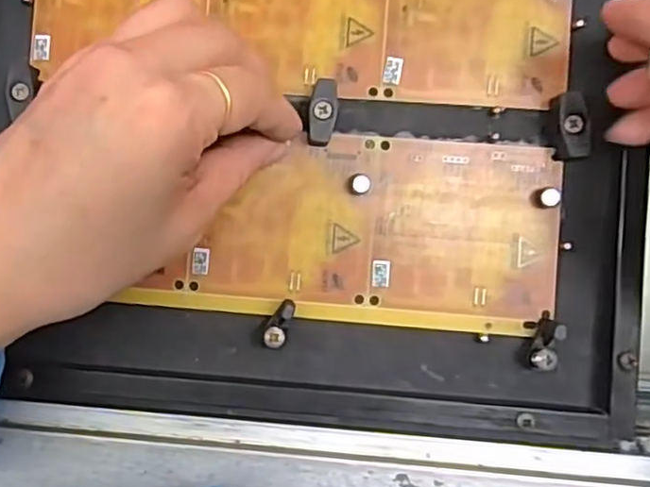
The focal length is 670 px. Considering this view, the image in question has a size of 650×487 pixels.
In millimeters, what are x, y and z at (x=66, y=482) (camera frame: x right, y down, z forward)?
(-102, 94, 255)

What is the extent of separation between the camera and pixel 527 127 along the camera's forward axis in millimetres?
278

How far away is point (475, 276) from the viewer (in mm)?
275

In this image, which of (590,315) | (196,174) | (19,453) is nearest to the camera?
(196,174)

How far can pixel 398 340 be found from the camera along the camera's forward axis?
0.273m

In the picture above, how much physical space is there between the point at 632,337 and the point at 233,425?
6.03 inches

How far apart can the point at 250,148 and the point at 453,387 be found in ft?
0.402

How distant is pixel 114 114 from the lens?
0.580 ft

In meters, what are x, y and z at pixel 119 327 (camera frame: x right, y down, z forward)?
(-0.083, 0.034, 0.261)

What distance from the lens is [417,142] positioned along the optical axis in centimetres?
27.2

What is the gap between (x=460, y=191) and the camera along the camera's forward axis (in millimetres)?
275

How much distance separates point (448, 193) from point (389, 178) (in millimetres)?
23

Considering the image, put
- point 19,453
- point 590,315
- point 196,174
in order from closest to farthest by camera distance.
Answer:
point 196,174
point 19,453
point 590,315

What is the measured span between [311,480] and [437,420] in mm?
53

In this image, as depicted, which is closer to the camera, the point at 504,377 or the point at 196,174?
the point at 196,174

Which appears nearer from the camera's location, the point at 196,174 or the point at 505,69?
the point at 196,174

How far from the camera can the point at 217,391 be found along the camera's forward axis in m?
0.258

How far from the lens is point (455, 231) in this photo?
275 mm

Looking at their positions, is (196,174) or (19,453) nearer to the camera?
(196,174)

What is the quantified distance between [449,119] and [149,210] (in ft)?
0.447

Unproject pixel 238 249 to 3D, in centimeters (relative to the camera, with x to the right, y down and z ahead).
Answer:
(-3.6, 0.2, 26.7)

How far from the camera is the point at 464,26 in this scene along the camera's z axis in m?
0.273
